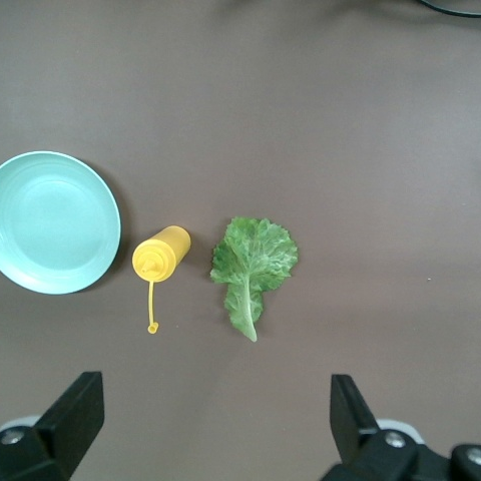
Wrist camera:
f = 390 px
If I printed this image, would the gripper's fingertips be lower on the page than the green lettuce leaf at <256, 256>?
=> yes
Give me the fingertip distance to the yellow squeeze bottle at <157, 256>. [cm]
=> 26.7 centimeters
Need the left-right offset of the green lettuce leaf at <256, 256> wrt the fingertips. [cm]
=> right 2.9 centimeters
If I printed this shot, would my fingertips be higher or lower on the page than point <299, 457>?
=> higher
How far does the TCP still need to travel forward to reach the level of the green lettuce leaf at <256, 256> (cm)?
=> 38.3 centimeters
